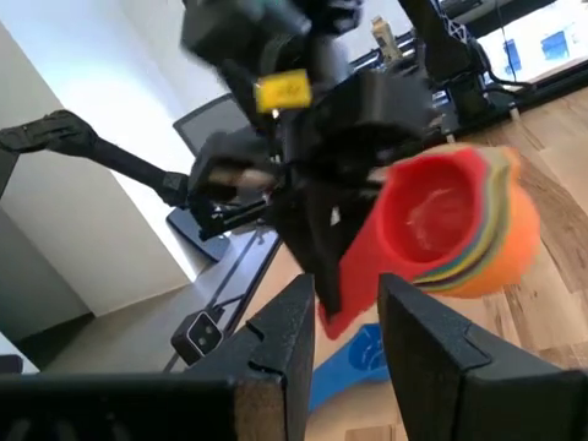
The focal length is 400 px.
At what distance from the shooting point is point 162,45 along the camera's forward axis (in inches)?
132.86

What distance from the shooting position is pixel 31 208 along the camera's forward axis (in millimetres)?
3293

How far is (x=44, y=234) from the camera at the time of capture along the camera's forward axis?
3389mm

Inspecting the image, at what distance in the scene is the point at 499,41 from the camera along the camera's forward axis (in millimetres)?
940

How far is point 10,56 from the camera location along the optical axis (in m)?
2.793

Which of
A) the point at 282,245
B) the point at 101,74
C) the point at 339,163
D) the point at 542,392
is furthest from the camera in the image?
the point at 101,74

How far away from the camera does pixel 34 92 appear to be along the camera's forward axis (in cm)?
288.9

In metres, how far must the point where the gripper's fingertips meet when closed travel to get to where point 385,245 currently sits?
0.097

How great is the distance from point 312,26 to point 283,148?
0.347 feet

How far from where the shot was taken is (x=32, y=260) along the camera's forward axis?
11.636 ft

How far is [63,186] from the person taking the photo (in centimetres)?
313.6

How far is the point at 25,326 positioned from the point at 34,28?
8.964 feet

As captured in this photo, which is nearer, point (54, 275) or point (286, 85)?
point (286, 85)

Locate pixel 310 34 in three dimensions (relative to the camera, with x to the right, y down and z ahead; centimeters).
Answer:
(1.2, -13.5, 28.9)

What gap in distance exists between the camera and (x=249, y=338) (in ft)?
0.223

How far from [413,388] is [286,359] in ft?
0.109

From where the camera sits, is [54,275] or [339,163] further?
[54,275]

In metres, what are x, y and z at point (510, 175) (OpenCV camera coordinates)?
(0.097, -0.020, 0.174)

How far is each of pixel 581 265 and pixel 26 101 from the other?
3501 millimetres

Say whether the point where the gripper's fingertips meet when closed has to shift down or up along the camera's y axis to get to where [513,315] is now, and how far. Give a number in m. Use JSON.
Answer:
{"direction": "down", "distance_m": 0.056}

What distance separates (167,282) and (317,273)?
3.366 meters

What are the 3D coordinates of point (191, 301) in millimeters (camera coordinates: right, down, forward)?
(-763, 612, 3022)

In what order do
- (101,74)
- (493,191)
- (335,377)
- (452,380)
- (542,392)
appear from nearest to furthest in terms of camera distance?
(542,392), (452,380), (493,191), (335,377), (101,74)

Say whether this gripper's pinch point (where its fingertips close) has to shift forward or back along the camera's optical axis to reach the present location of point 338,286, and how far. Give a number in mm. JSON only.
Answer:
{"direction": "forward", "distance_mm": 122}

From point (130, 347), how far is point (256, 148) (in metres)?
3.020

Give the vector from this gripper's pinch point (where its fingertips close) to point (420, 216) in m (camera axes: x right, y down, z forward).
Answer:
(0.048, -0.021, 0.091)
